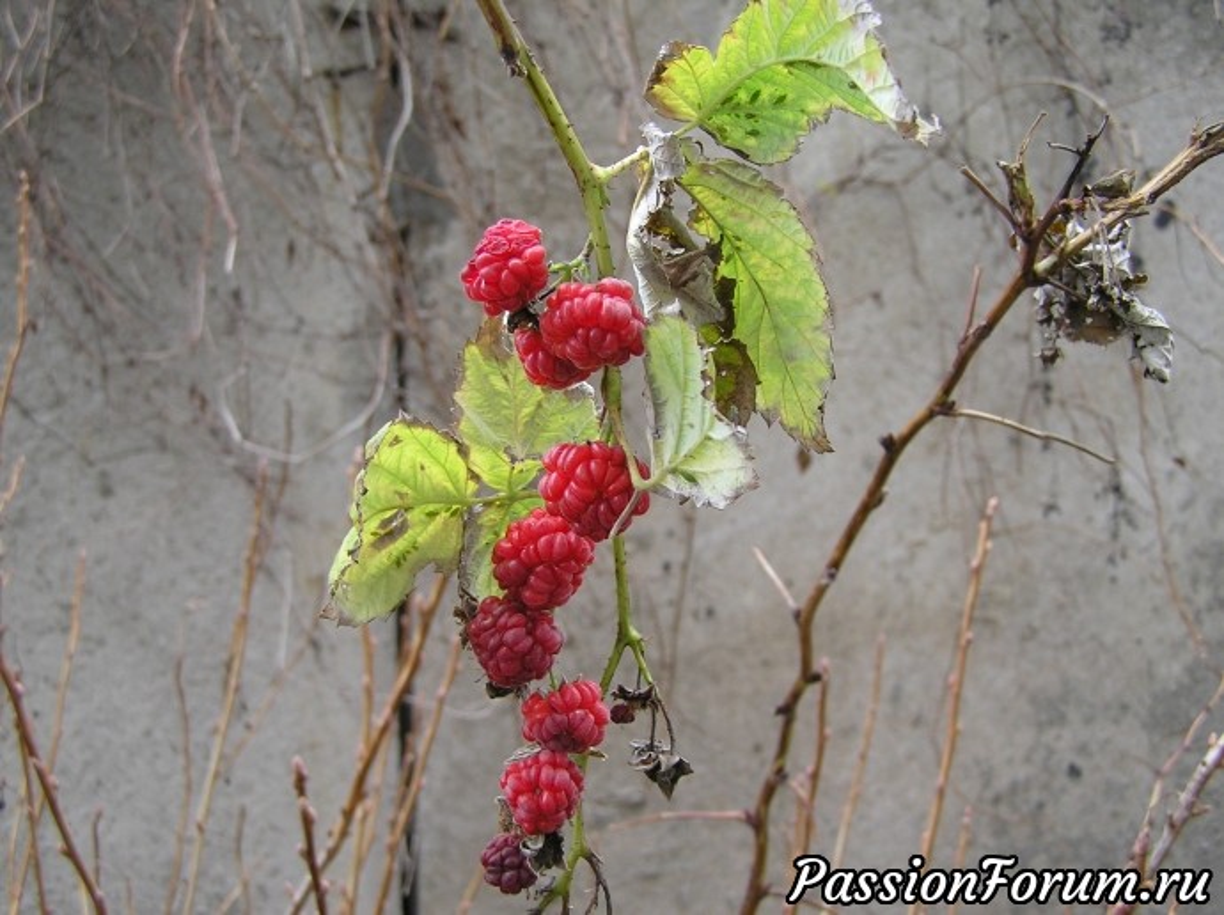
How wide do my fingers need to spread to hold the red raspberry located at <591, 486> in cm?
1.9 centimetres
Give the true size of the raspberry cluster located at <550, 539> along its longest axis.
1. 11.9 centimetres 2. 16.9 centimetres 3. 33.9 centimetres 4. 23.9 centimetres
1. 11.9 centimetres
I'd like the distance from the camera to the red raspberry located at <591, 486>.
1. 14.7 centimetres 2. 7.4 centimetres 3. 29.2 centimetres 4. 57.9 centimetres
3. 29.2 centimetres
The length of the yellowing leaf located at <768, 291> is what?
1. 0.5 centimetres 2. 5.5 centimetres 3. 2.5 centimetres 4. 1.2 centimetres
2. 5.5 centimetres
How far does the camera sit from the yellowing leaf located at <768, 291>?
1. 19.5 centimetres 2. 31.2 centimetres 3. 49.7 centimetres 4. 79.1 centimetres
2. 31.2 centimetres
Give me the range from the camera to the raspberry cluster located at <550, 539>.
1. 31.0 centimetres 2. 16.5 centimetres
1. 31.0 centimetres
